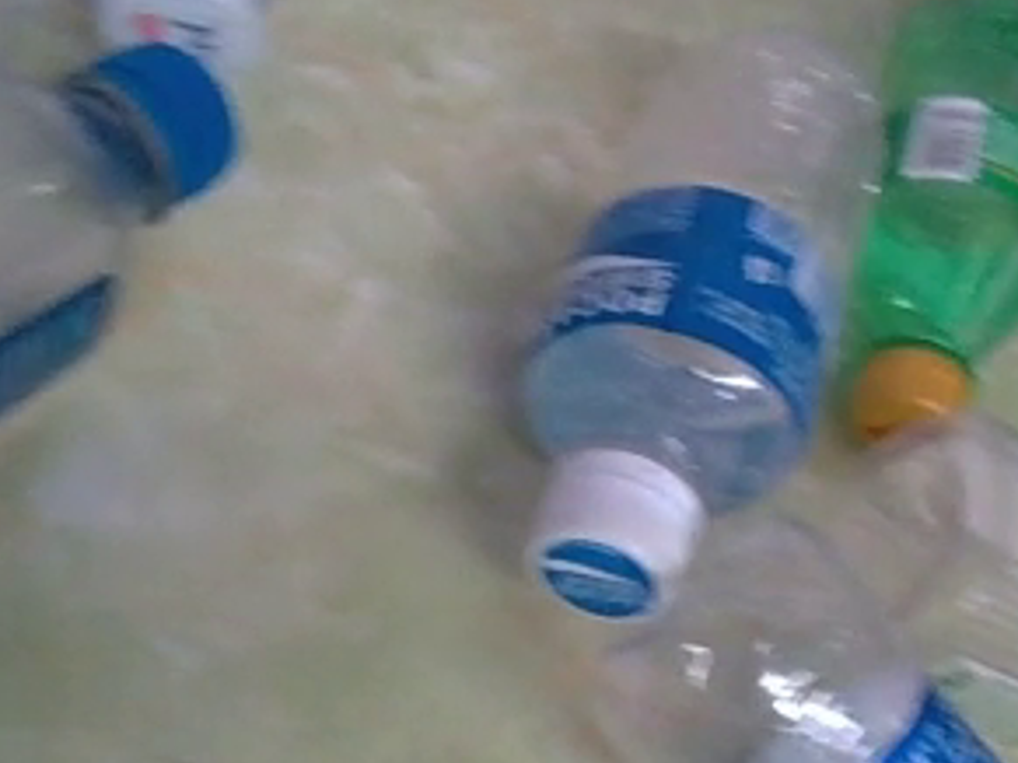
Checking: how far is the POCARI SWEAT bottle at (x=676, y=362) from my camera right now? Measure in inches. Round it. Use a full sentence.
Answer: Along the camera's viewing axis, the POCARI SWEAT bottle at (x=676, y=362) is 11 in out.
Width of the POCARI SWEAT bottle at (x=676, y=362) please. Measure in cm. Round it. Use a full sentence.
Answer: Edge to edge, the POCARI SWEAT bottle at (x=676, y=362) spans 6 cm.
